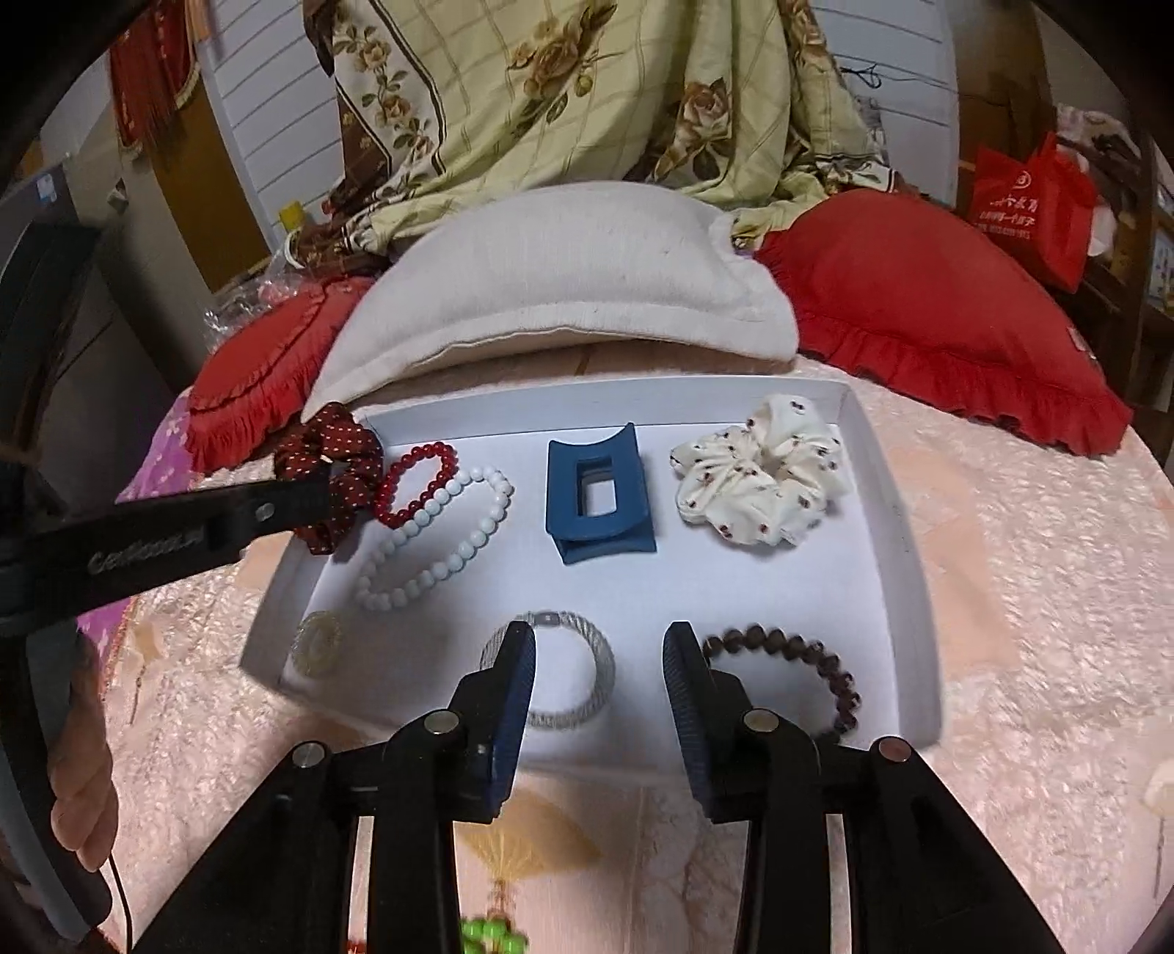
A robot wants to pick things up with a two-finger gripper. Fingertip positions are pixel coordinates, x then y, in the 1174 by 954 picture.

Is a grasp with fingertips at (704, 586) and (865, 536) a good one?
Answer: No

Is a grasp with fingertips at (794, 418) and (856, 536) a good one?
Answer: Yes

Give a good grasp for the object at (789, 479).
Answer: [[722, 426], [823, 535]]

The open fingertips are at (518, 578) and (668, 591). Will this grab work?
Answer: No

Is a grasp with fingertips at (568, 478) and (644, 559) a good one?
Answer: No

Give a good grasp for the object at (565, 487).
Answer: [[538, 514], [669, 496]]

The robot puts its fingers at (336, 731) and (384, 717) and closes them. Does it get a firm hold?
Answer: No

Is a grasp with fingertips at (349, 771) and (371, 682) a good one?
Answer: Yes

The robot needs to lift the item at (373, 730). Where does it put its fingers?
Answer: [[351, 752], [365, 699]]

